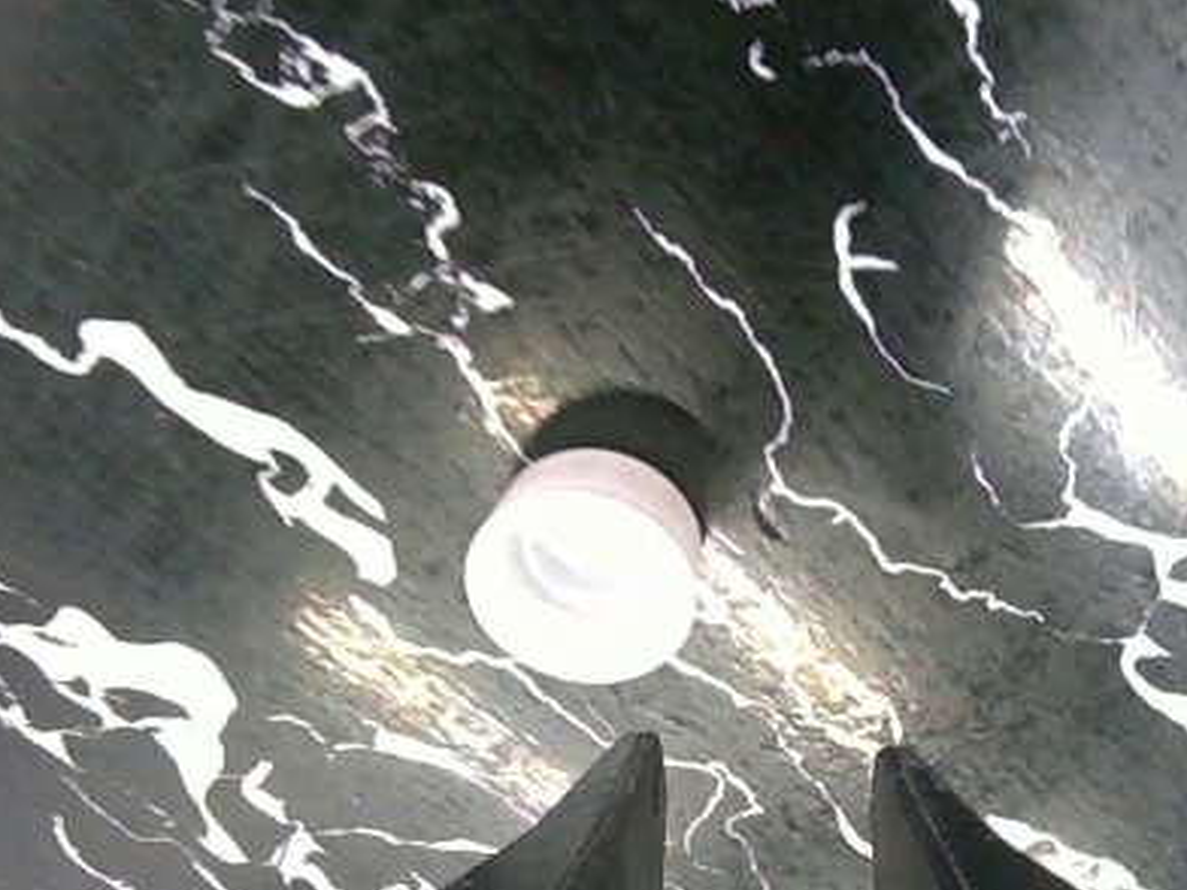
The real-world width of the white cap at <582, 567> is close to 0.03 m.
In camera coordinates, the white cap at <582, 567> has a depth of 0.16 m.
